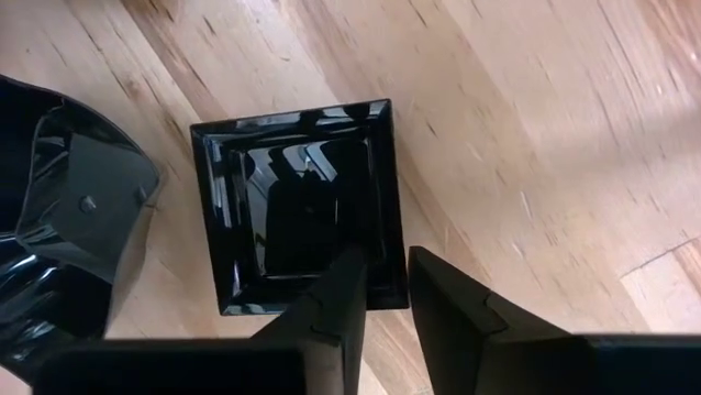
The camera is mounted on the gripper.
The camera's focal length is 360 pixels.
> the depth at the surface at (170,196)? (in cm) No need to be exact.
13 cm
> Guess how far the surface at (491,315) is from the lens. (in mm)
63 mm
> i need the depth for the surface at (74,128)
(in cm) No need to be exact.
13 cm
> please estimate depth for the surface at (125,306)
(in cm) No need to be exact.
14 cm
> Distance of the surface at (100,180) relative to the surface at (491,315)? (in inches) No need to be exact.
5 in
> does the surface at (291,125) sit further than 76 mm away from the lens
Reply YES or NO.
YES
